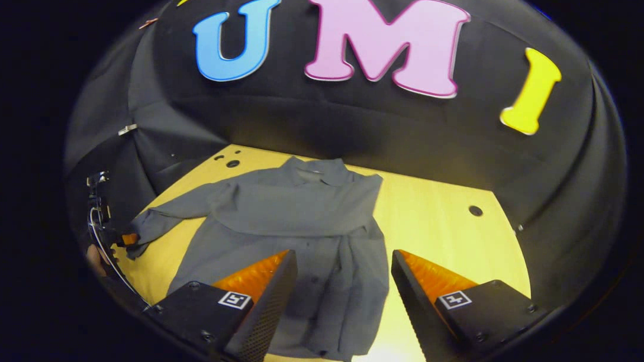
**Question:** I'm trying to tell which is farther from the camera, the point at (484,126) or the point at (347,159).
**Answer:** It would be the point at (347,159).

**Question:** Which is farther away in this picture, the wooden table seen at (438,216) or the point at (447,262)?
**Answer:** Looks like the wooden table seen at (438,216).

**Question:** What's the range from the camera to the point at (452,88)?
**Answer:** Roughly 30.5 cm from the viewpoint.

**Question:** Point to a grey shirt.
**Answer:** (296,222)

